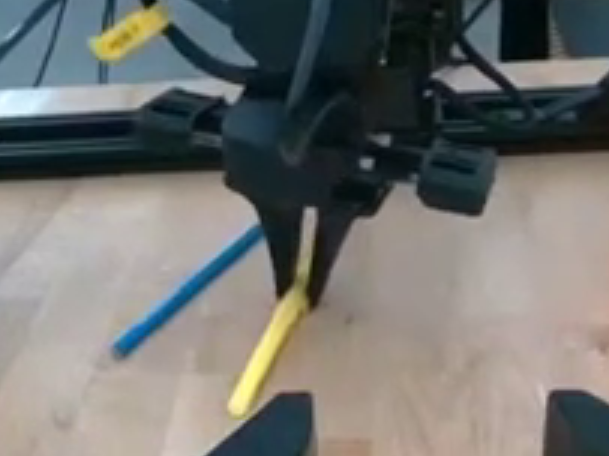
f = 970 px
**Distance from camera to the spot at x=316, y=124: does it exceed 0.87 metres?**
no

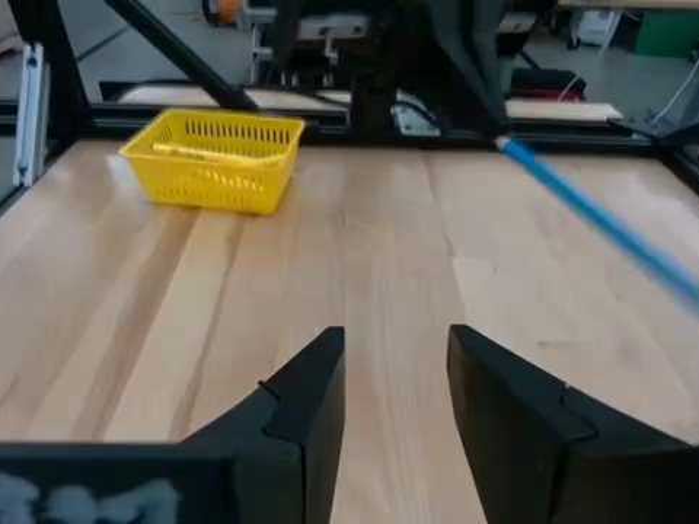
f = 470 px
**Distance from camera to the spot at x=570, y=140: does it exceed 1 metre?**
no

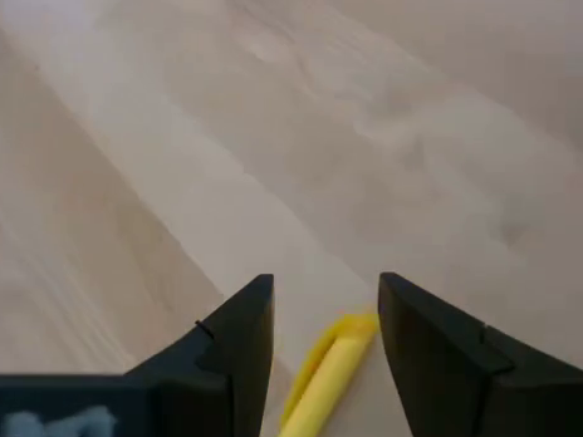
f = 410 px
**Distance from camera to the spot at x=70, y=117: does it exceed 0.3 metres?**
no

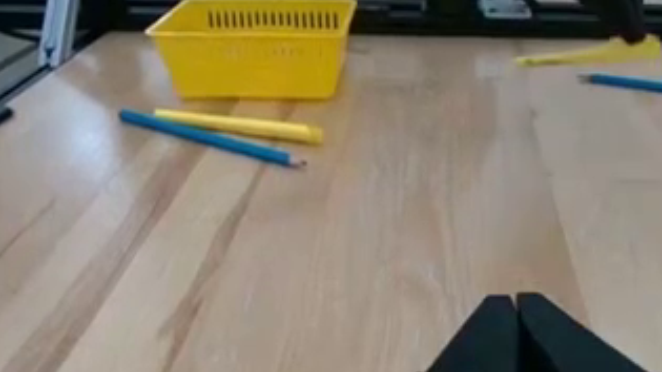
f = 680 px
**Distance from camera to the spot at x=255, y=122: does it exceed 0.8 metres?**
no

